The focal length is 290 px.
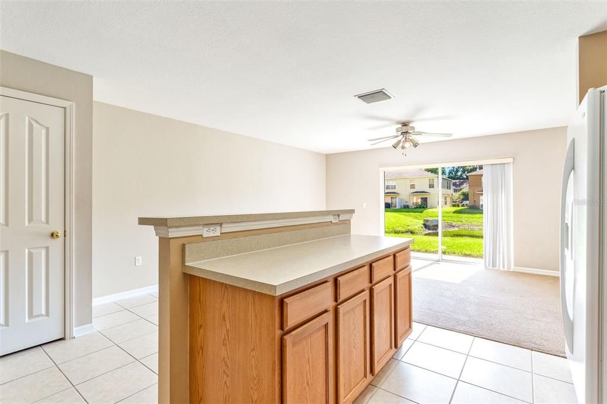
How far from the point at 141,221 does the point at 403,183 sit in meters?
5.80

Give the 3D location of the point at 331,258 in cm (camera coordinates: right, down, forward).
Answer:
(16, 32, 166)

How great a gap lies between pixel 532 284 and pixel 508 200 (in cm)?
155

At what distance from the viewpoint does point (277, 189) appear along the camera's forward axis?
602 centimetres

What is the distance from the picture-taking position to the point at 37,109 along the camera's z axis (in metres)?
2.45

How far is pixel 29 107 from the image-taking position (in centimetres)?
240

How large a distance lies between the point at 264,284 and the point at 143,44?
2.15 m

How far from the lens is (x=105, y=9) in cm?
184

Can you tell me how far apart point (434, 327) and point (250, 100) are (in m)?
3.12

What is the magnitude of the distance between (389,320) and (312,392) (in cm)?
91

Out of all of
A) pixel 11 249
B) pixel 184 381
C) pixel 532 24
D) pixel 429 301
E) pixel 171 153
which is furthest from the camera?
pixel 171 153

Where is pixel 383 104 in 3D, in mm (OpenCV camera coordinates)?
(961, -1175, 3551)

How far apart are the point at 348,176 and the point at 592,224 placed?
5.79 m

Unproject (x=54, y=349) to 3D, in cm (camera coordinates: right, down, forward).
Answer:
(-204, 121, 241)

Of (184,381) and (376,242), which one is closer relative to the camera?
(184,381)

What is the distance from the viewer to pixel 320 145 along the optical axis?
6180mm

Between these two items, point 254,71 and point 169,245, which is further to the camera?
point 254,71

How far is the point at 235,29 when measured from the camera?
2057 millimetres

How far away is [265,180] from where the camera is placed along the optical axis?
574 centimetres

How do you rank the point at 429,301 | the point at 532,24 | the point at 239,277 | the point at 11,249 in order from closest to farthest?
the point at 239,277, the point at 532,24, the point at 11,249, the point at 429,301

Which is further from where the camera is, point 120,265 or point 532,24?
point 120,265

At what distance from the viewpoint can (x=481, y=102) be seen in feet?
11.5

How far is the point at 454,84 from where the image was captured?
2.96 metres
